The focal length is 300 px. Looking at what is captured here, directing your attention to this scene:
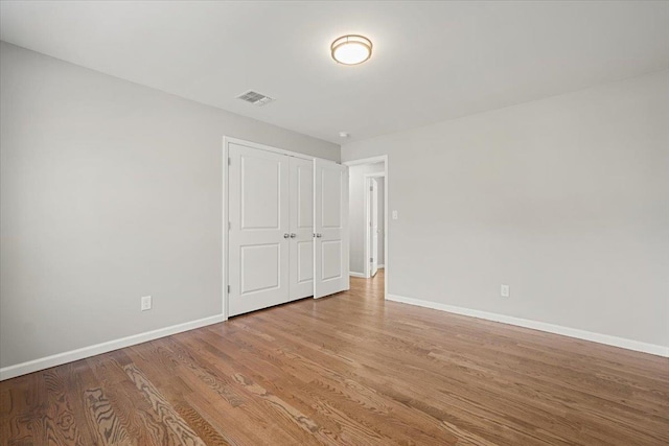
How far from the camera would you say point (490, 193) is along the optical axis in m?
3.52

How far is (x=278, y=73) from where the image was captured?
8.66 feet

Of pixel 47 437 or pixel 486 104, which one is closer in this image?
pixel 47 437

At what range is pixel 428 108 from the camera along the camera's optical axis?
3430mm

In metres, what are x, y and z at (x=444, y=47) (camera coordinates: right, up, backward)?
(0.83, 1.33, -2.24)

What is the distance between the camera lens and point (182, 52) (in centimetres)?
231

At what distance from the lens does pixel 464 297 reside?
3697 millimetres

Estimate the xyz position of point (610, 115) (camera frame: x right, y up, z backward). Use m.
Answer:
(2.60, 1.01, -2.78)

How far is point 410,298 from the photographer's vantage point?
4.19 metres

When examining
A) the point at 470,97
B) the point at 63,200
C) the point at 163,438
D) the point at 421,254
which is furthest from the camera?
the point at 421,254

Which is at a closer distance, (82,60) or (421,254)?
(82,60)

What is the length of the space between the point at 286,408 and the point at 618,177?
346 cm

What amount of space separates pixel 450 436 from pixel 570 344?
2.03 meters

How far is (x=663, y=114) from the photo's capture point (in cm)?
256

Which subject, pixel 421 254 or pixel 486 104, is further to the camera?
pixel 421 254

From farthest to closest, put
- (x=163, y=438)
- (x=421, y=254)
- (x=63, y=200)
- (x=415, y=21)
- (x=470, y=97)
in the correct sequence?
(x=421, y=254), (x=470, y=97), (x=63, y=200), (x=415, y=21), (x=163, y=438)

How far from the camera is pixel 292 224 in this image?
4.21m

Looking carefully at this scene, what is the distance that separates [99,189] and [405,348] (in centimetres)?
304

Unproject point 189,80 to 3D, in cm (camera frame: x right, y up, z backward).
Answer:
(-135, 132, -275)

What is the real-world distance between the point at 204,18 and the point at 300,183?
99.6 inches

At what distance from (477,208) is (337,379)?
2.63 metres

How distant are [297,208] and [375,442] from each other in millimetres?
3165

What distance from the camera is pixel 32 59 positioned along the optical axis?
2277 millimetres
